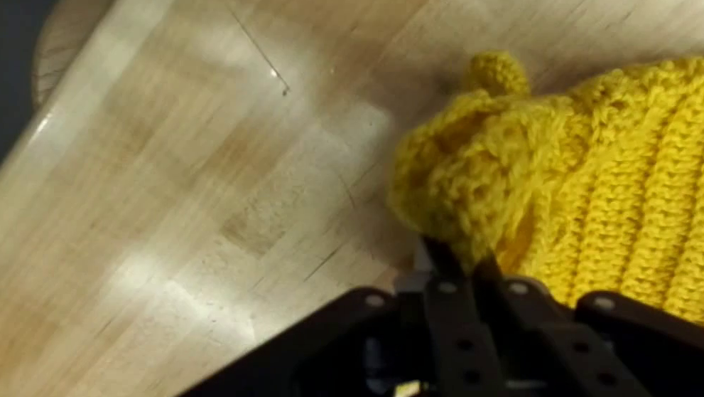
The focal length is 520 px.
is the spot at (577,169) more distant from the lens than the spot at (239,287)
Reply YES or NO.
NO
I need to know which is nearer the camera, the spot at (388,97) or the spot at (354,280). Use a full sentence.
Weighing the spot at (388,97) against the spot at (354,280) for camera distance, the nearer is the spot at (388,97).
distance camera the spot at (642,199)
In mm, please. Use a full sentence.
The spot at (642,199) is at a depth of 236 mm.
For this image, determine the depth of the spot at (89,206). In mm, please. Use a full sentence.
The camera is separated from the spot at (89,206) by 259 mm.
What is the distance between the camera and the spot at (619,213)? In mm, please. Use a full sentence.
The spot at (619,213) sits 239 mm from the camera.
Quick check: how far is the spot at (354,280) from the spot at (642,199)? In mm, please. Use a full sentence.
The actual distance between the spot at (354,280) and the spot at (642,199) is close to 144 mm.
